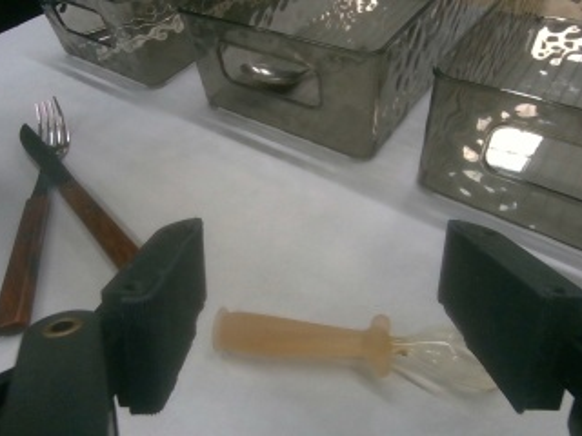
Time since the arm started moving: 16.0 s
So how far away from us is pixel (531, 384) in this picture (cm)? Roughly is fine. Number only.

7

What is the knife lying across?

The knife is lying across the fork.

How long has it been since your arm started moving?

It has been 16.0 seconds since my arm started moving.

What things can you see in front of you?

A fork, a knife, a whisk-like utensil, clear grey bins and gripper fingers.

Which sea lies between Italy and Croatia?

The Adriatic Sea lies between Italy and Croatia.

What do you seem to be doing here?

I seem to be about to pick up the utensil with the pale orange handle, perhaps to sort it into a bin.

